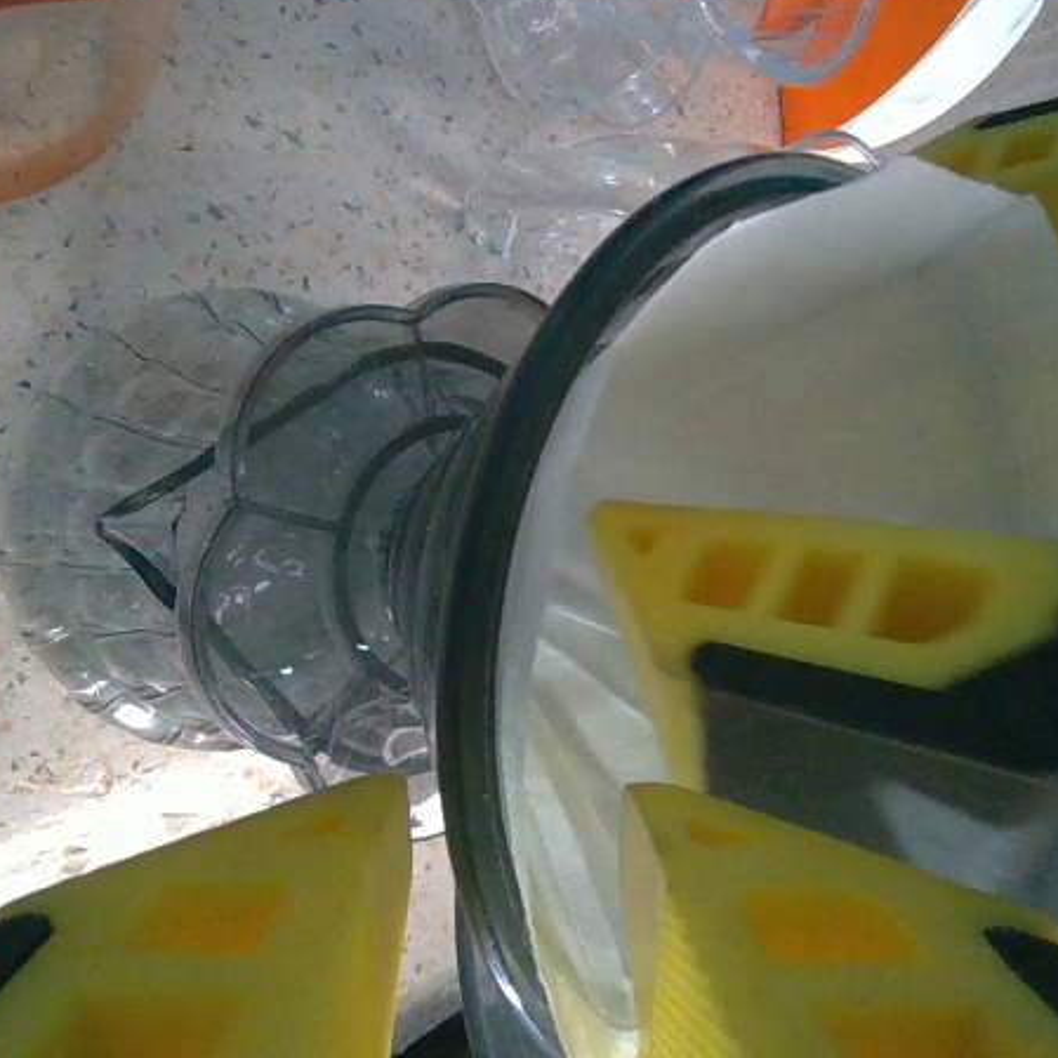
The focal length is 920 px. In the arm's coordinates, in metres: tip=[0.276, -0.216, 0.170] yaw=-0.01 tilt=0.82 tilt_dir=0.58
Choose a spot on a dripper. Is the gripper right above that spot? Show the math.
Dripper: pixel (338, 540)
Spot straight below the gripper: (243, 697)
Offset right in the image ≈ 0.014 m
Offset up in the image ≈ 0.024 m
Image right, in the arm's axes = (cos(yaw), sin(yaw)) = (cos(-0.01), sin(-0.01)) = (1.000, -0.010)
Image up, in the arm's axes = (-sin(yaw), cos(yaw)) = (0.010, 1.000)
Move = offset right · image right + offset up · image up = 0.014 · (1.000, -0.010) + 0.024 · (0.010, 1.000) = (0.014, 0.024) m
Target = tip + move = (0.276, -0.216) + (0.014, 0.024) = (0.290, -0.192) m
Length of the move = √(0.014² + 0.024²) = 0.028 m
Lined up (within 0.02 m)? 0.028 ≥ 0.02, so no
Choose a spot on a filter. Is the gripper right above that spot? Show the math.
Filter: pixel (856, 375)
Spot straight below the gripper: (243, 697)
Offset right in the image ≈ 0.059 m
Offset up in the image ≈ 0.048 m
Image right, in the arm's axes = (cos(yaw), sin(yaw)) = (cos(-0.01), sin(-0.01)) = (1.000, -0.010)
Image up, in the arm's axes = (-sin(yaw), cos(yaw)) = (0.010, 1.000)
Move = offset right · image right + offset up · image up = 0.059 · (1.000, -0.010) + 0.048 · (0.010, 1.000) = (0.059, 0.047) m
Target = tip + move = (0.276, -0.216) + (0.059, 0.047) = (0.335, -0.169) m
Length of the move = √(0.059² + 0.047²) = 0.075 m
Lined up (within 0.02 m)? 0.075 ≥ 0.02, so no
